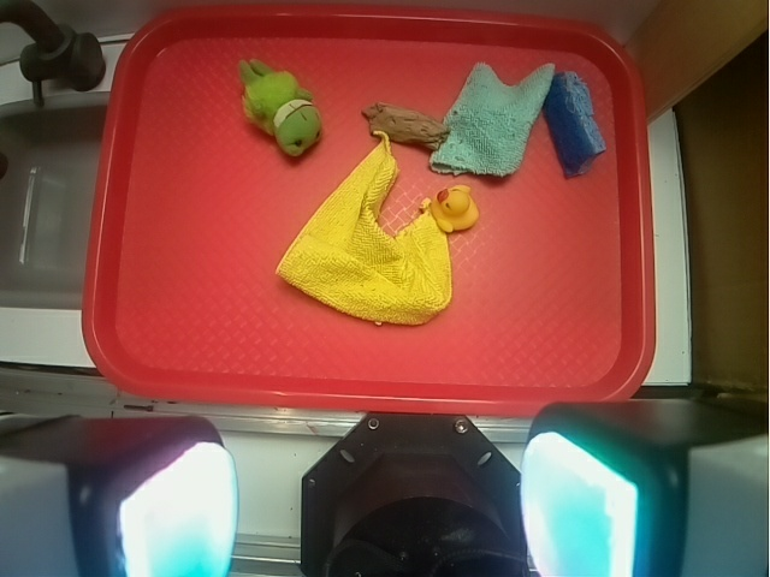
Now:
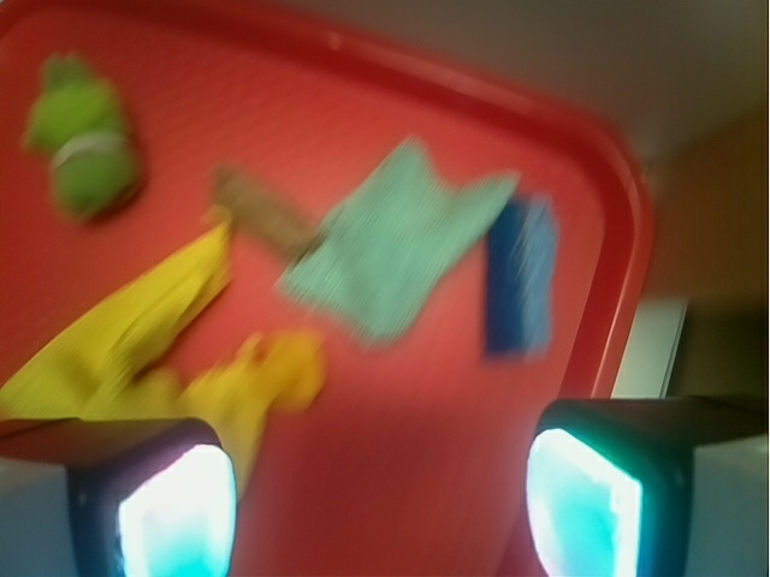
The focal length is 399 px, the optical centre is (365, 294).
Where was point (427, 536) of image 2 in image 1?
[566, 294]
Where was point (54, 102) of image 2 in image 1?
[259, 85]
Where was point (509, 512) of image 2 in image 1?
[612, 266]
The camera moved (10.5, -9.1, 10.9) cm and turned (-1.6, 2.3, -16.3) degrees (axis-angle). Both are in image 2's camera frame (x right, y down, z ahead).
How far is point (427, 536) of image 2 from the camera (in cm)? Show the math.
Same point in image 1: (566, 294)
Lens distortion: too large to triangulate
Depth by eye ≈ 19.7 cm
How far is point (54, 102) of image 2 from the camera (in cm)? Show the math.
Same point in image 1: (259, 85)
Lens distortion: too large to triangulate
Depth by eye ≈ 17.3 cm
